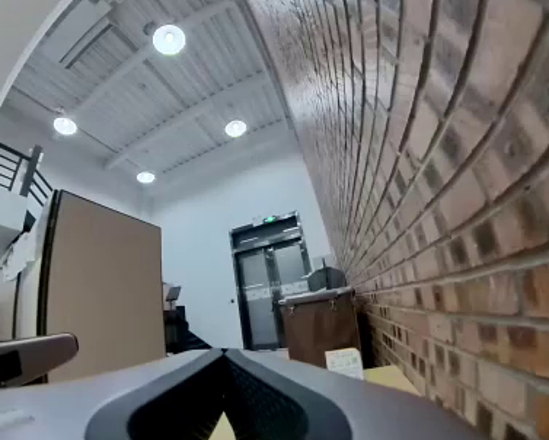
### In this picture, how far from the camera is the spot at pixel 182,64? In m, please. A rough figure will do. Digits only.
4.1

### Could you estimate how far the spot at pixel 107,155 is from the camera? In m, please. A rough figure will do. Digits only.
5.4

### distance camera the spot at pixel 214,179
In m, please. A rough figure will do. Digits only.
6.4

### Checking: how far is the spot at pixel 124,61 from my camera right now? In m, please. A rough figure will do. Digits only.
3.5

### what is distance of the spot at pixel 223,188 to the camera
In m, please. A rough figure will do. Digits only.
6.2

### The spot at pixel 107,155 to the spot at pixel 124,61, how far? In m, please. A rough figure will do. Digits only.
3.0

